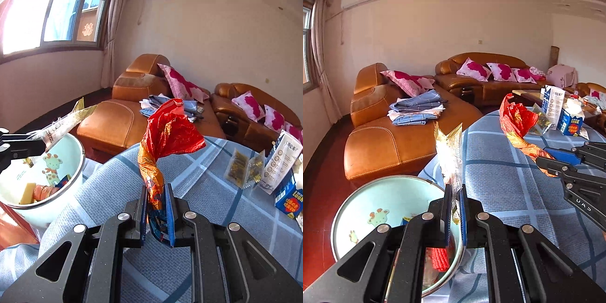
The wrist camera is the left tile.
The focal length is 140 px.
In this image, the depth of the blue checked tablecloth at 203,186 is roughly 22.0 cm.
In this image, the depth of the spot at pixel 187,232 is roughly 6.8 cm.
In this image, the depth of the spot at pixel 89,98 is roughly 211.8 cm.
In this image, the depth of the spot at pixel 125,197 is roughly 17.7 cm.
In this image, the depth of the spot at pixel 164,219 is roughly 9.9 cm.
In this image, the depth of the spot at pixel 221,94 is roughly 191.0 cm.
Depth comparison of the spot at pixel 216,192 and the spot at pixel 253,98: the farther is the spot at pixel 253,98.
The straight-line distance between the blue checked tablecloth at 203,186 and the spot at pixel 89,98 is 239.0 cm.
